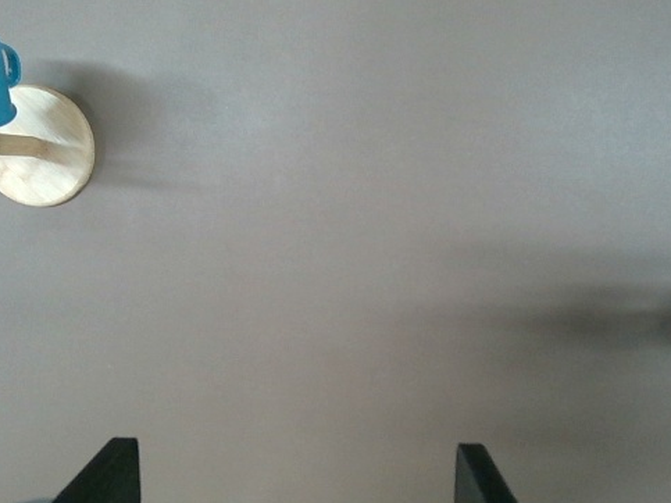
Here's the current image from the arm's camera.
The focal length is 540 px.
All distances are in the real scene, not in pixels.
**Question:** Give an estimate of the distance between point column 413, row 320 and point column 141, row 414. Roughly is fine. Tell me briefly.
**Answer:** Somewhere around 35 cm.

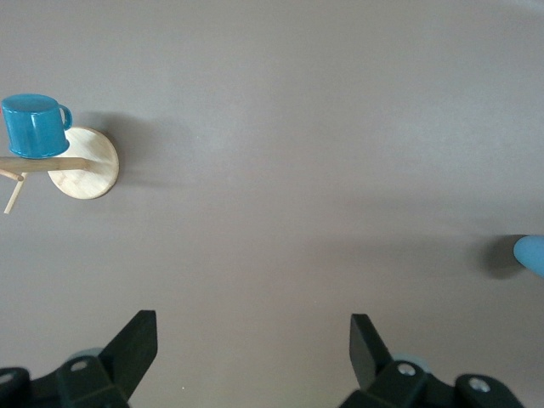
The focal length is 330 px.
**Question:** Give an estimate of the distance between point column 441, row 342 and point column 48, row 76. Roughly is fine. Tell me briefly.
**Answer:** Somewhere around 88 cm.

